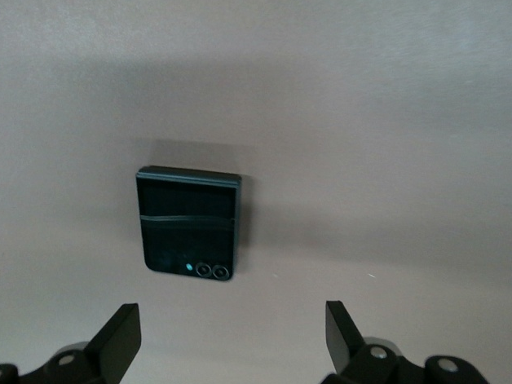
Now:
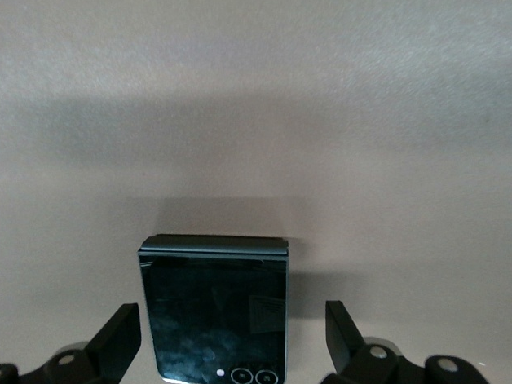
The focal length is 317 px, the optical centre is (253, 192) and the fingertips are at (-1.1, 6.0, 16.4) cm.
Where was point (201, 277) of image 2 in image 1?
[180, 197]
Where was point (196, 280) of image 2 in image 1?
[176, 199]
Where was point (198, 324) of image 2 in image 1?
[175, 231]
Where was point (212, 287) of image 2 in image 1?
[186, 205]
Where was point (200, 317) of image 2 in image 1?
[177, 226]
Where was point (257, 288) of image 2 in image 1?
[216, 206]
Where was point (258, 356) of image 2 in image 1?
[215, 256]
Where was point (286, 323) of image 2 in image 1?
[235, 236]
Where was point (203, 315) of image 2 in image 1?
[179, 225]
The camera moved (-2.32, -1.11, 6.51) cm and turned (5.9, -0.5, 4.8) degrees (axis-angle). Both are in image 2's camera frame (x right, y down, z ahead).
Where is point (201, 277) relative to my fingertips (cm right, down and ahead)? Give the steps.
Match in image 1: (180, 197)
Lens distortion: small
Corrected for the turn = (180, 197) rotated by (-5.9, 0.5, -4.8) degrees = (184, 236)
Disparity in y = 236 - 277 = -41 px
Pixels from centre = 236 - 192 = 44 px
Depth = (focal length × move down - pixels from centre × move ahead) / disparity = (317 × (-1.11) - 44 × 6.51) / (-41) = (-351.87 - 286.44) / (-41) = -638.31 / (-41) = 15.6 cm
Right of the camera = (x - centre x) × depth / focal length = (201 - 253) × 15.6 / 317 = -2.6 cm
Down from the camera = (y - centre y) × depth / focal length = (277 - 192) × 15.6 / 317 = 4.2 cm
From the fingertips = (right, down, depth) - fingertips = (-2.6, 4.2, 15.6) - (-1.1, 6.0, 16.4) = (-1.5, -1.8, -0.8) cm
Between the fingers? no
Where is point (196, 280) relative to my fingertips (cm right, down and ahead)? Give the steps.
Match in image 1: (176, 199)
Lens distortion: small
Corrected for the turn = (176, 199) rotated by (-5.9, 0.5, -4.8) degrees = (181, 238)
Disparity in y = 238 - 280 = -42 px
Pixels from centre = 238 - 192 = 46 px
Depth = (focal length × move down - pixels from centre × move ahead) / disparity = (317 × (-1.11) - 46 × 6.51) / (-42) = (-351.87 - 299.46) / (-42) = -651.33 / (-42) = 15.5 cm
Right of the camera = (x - centre x) × depth / focal length = (196 - 253) × 15.5 / 317 = -2.8 cm
Down from the camera = (y - centre y) × depth / focal length = (280 - 192) × 15.5 / 317 = 4.3 cm
From the fingertips = (right, down, depth) - fingertips = (-2.8, 4.3, 15.5) - (-1.1, 6.0, 16.4) = (-1.7, -1.7, -0.9) cm
Between the fingers? maybe
